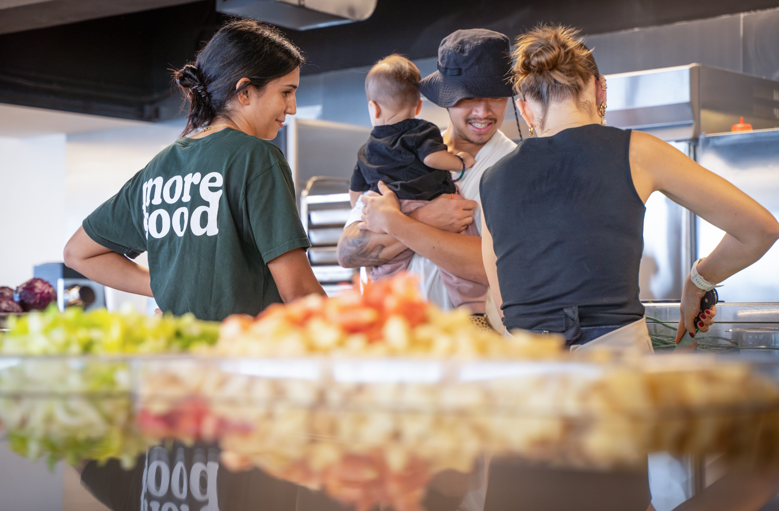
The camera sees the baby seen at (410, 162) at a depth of 289cm.
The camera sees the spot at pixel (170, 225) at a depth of 217cm.
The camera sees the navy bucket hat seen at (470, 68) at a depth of 269cm.
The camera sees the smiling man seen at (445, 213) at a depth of 274cm.
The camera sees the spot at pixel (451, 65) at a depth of 272cm.
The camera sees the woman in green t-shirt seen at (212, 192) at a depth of 212cm.
